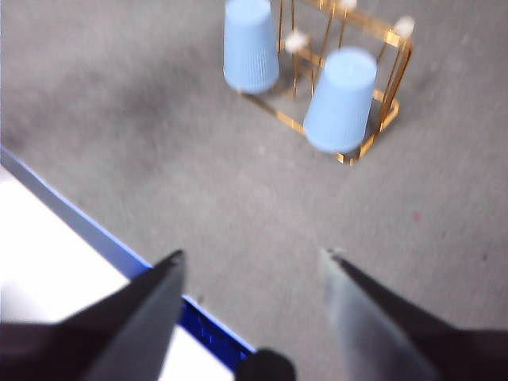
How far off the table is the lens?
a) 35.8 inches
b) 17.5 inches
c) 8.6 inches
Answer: b)
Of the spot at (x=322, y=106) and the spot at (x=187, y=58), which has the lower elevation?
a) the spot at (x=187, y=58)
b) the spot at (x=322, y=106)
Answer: a)
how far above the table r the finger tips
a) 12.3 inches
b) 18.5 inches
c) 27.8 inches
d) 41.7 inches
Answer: a)
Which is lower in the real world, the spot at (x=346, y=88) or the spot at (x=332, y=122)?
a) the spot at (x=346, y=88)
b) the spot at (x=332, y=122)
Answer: b)
